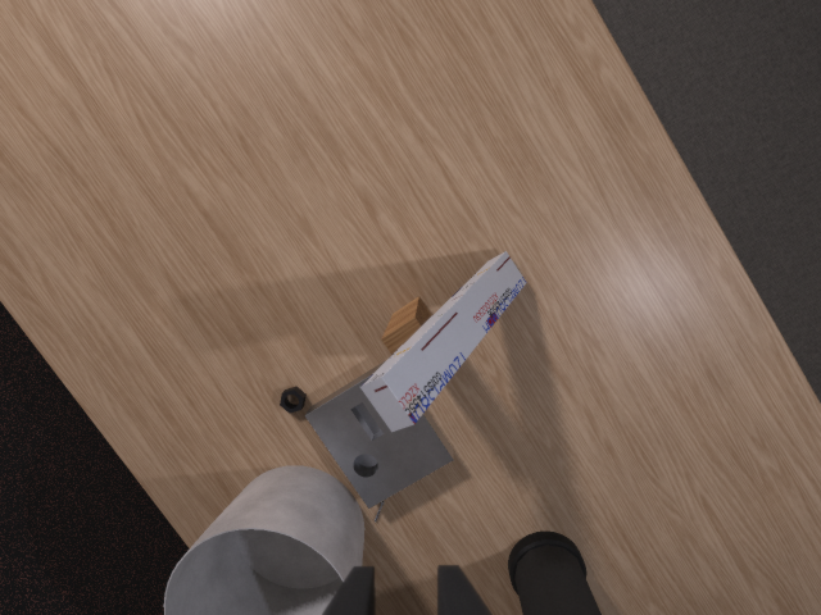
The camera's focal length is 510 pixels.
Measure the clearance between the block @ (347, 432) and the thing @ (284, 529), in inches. 0.7 inches
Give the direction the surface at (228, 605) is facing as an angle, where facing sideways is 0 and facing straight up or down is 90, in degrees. 4°
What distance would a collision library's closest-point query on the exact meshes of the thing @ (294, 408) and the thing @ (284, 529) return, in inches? 2.7 inches
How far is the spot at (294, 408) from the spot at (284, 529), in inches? 5.8 inches
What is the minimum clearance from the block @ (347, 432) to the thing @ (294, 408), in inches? 0.3 inches
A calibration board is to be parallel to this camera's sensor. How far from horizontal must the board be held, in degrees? 10°
